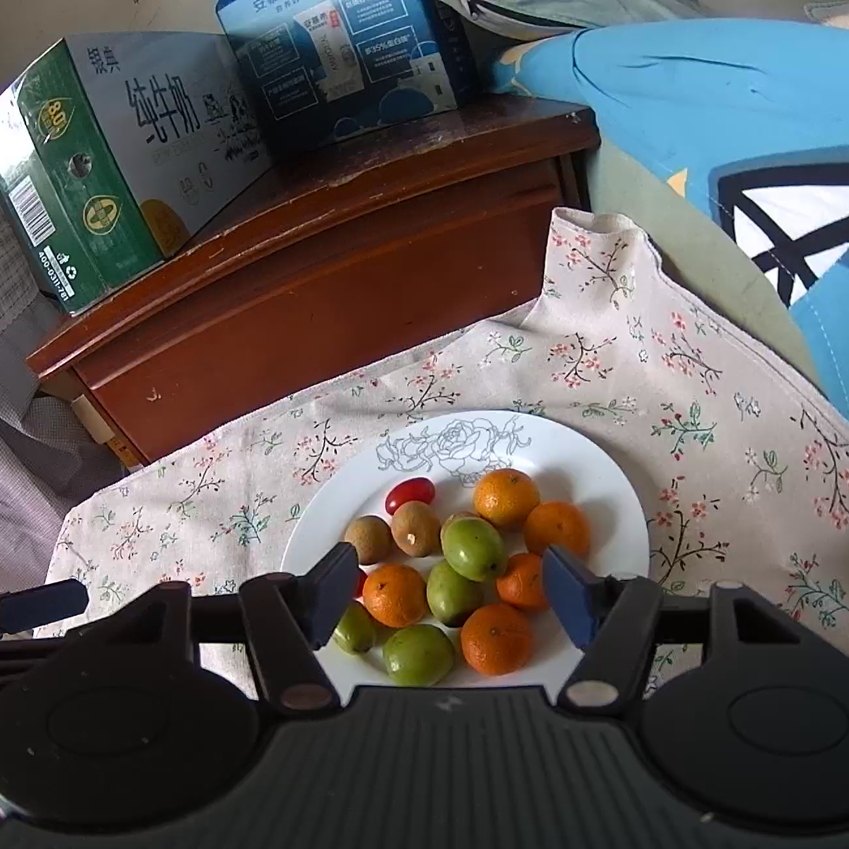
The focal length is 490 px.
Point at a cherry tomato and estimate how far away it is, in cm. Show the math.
Location: (420, 488)
Edges: (385, 501), (434, 487)
Apparent size = √((434 - 385)² + (501 - 487)²) = 51 px
Actual size ≈ 2.9 cm
Depth = focal length · actual size / apparent size = 490 · 2.9 / 51 = 27.9 cm
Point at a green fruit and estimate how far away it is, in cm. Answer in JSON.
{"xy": [420, 652], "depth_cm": 19.9}
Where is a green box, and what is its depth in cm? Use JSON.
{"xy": [122, 140], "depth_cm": 23.0}
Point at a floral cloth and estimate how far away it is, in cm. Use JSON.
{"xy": [757, 488], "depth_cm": 22.1}
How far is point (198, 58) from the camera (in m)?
0.324
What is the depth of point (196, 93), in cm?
32.6
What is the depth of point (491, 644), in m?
0.194
